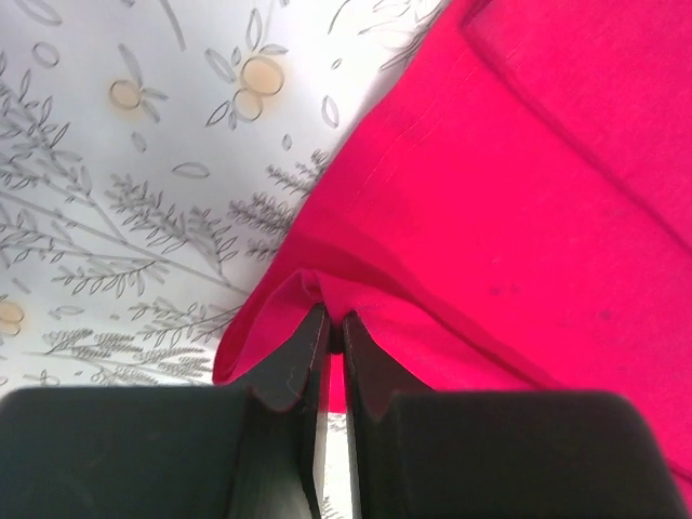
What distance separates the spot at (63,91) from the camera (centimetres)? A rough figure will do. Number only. 13
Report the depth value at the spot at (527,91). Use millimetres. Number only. 140
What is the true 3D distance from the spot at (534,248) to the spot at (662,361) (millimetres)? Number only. 109
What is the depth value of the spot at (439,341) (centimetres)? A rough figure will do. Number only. 19
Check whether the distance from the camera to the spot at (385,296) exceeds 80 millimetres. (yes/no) yes
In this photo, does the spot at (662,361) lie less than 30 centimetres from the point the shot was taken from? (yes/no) yes
